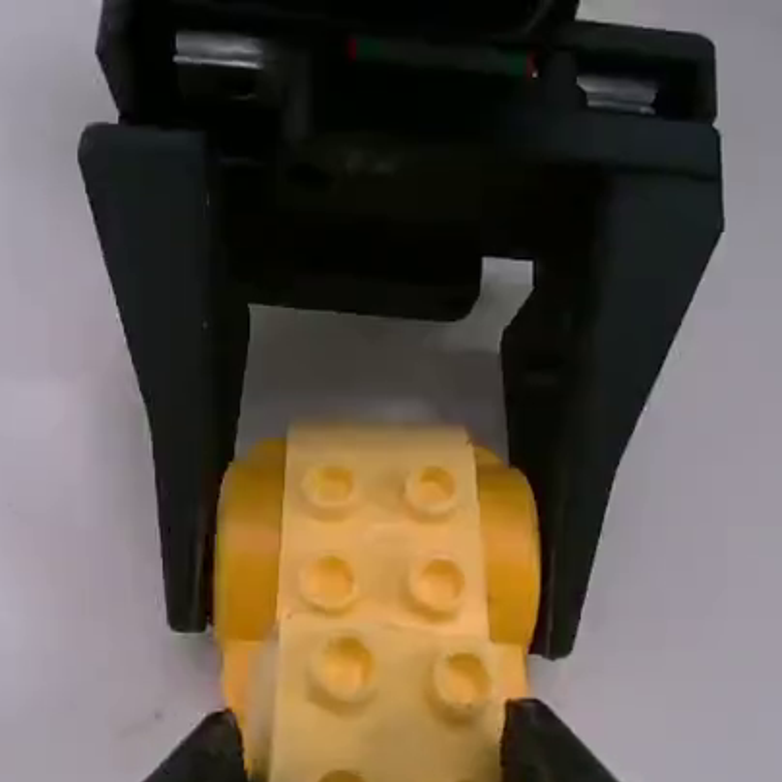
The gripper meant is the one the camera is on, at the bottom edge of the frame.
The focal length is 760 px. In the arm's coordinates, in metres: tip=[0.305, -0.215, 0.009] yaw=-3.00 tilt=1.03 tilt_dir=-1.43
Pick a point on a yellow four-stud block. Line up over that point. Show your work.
Yellow four-stud block: at (399, 759)
Spot straight below the gripper: (376, 746)
Gap right in the image ≈ 0.003 m
Gap up in the image ≈ -0.003 m
Image right, in the arm's axes = (cos(yaw), sin(yaw)) = (cos(-3.00), sin(-3.00)) = (-0.990, -0.141)
Image up, in the arm's axes = (-sin(yaw), cos(yaw)) = (0.141, -0.990)
Move = gap right × image right + gap up × image up = 0.003 × (-0.990, -0.141) + (-0.003) × (0.141, -0.990) = (-0.003, 0.003) m
Target = tip + move = (0.305, -0.215) + (-0.003, 0.003) = (0.302, -0.212) m
Distance to move = √((-0.003)² + 0.003²) = 0.004 m
Lined up to begin with (within 0.02 m)? 0.004 < 0.02, so yes
